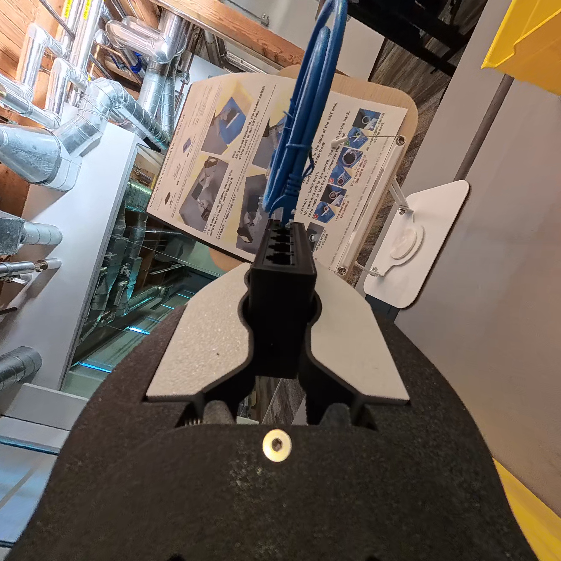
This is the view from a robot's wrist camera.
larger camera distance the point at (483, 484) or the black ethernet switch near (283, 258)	The black ethernet switch near (283, 258).
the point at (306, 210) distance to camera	14.3 inches.
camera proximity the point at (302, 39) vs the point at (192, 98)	The point at (192, 98).
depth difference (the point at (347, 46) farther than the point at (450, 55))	84.5 inches.
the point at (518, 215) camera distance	10.9 inches.
